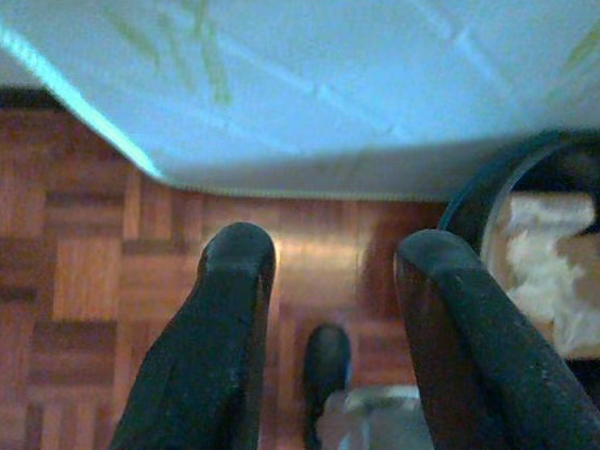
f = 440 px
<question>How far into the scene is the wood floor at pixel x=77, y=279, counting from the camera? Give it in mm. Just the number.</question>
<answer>642</answer>
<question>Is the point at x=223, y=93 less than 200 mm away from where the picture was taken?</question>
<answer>no</answer>
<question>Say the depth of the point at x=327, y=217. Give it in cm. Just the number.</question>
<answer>65.4</answer>
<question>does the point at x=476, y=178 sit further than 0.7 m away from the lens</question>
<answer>no</answer>
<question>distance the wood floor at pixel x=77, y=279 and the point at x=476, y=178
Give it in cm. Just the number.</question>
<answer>56.7</answer>
